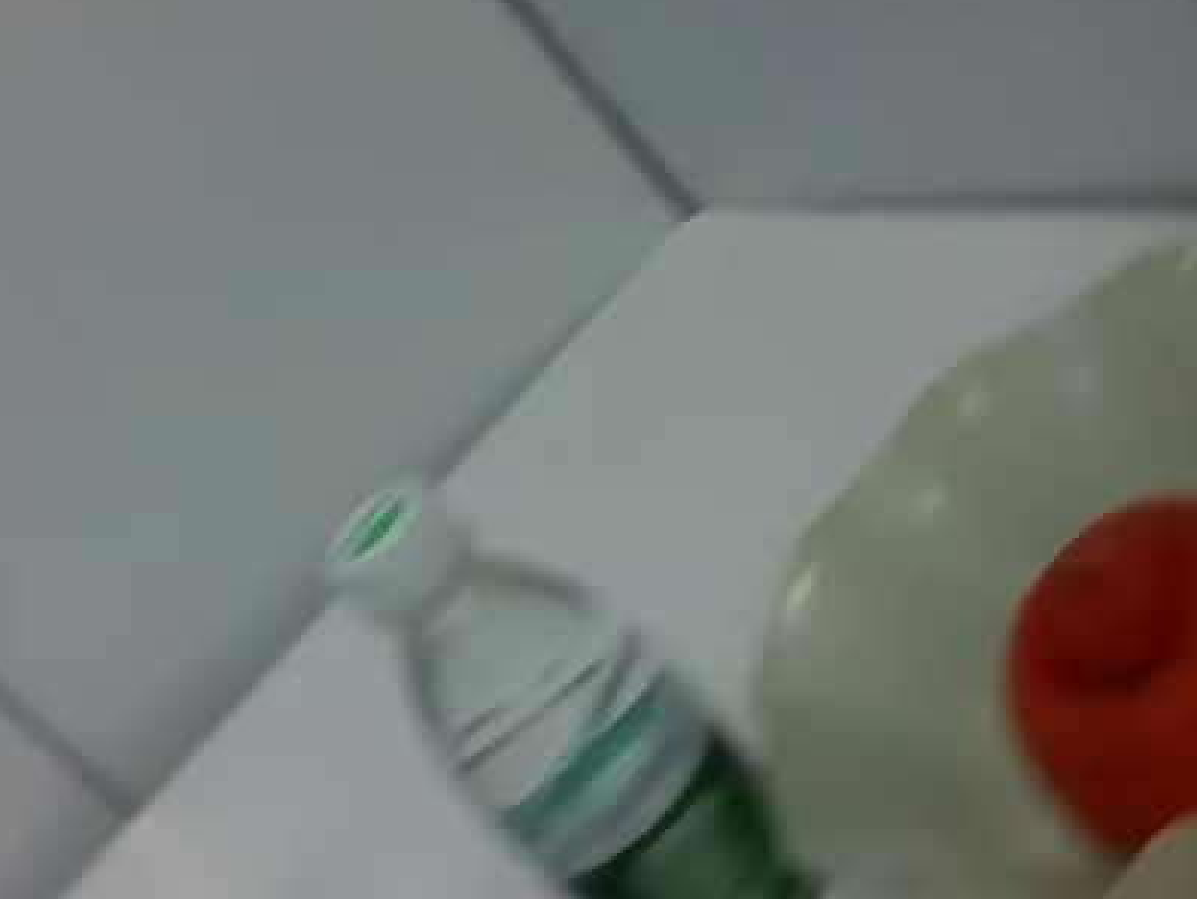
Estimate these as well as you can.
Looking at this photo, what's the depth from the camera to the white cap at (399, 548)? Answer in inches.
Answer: 16.7
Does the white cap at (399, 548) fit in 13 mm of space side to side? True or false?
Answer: false
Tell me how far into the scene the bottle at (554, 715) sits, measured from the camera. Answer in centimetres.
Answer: 44.0
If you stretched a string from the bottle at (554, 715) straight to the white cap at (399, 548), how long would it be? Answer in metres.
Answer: 0.057
